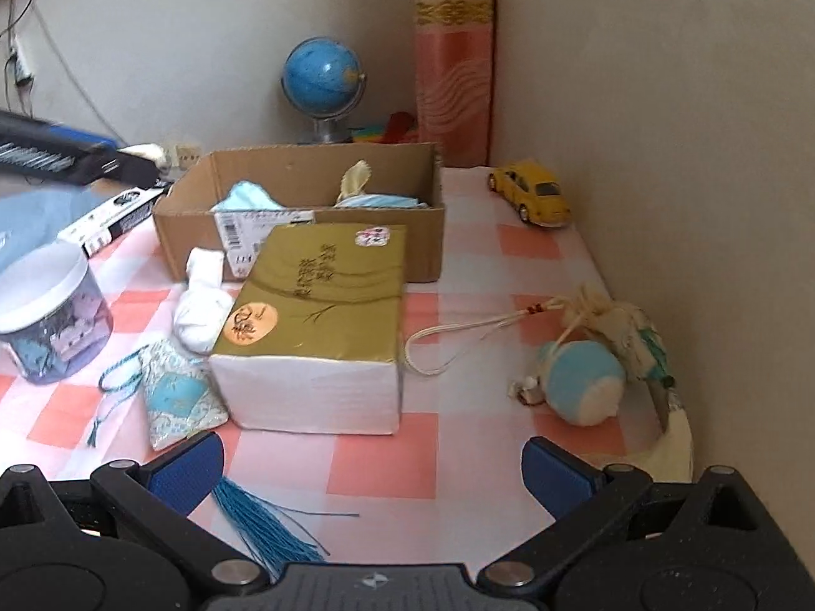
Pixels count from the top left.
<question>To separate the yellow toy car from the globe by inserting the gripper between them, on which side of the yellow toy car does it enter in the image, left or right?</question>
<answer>left</answer>
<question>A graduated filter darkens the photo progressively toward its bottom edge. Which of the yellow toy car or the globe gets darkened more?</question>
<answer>the yellow toy car</answer>
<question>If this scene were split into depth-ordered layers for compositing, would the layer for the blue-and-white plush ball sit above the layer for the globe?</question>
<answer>yes</answer>
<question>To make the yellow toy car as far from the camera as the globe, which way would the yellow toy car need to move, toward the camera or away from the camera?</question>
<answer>away from the camera</answer>
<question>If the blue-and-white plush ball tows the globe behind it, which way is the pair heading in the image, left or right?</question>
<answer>right</answer>
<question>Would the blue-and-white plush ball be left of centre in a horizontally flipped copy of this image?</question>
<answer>yes</answer>
